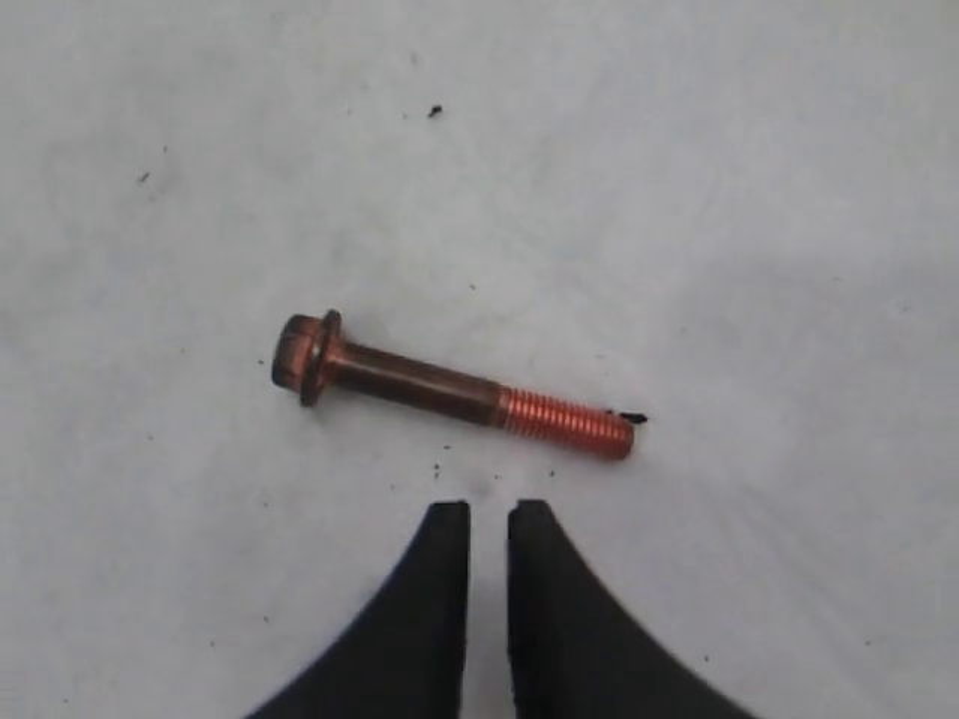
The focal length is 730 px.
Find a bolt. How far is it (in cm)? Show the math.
Pixel: (448, 387)
Edge pixels: (278, 344), (620, 459)
Size in pixels = sqrt((620 - 278)**2 + (459 - 344)**2) = 361 px
Physical size ~ 7.4 cm
Depth = focal length * physical size / size in pixels = 730 * 7.4 / 361 = 15.0 cm
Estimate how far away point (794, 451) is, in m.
0.159
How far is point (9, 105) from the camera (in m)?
0.163
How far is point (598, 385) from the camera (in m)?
0.159
